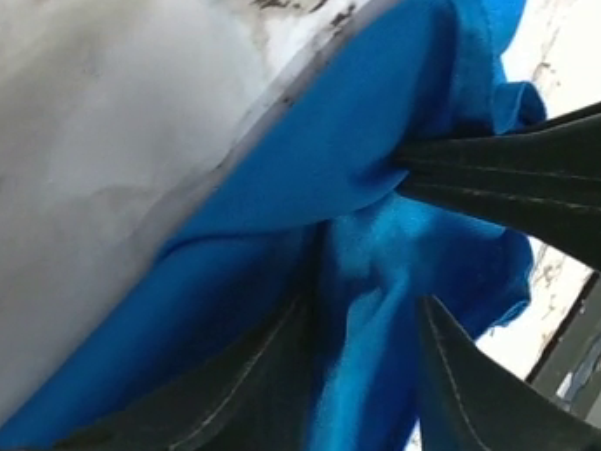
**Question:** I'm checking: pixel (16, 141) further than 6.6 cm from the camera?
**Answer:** Yes.

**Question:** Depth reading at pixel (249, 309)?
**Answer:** Around 13.4 cm.

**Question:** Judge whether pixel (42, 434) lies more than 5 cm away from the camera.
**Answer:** Yes.

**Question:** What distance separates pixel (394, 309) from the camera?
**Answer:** Around 16.5 cm.

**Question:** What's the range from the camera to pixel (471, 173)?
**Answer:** Around 13.1 cm.

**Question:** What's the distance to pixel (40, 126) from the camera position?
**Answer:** Around 10.0 cm.

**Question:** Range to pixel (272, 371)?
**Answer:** Around 11.5 cm.

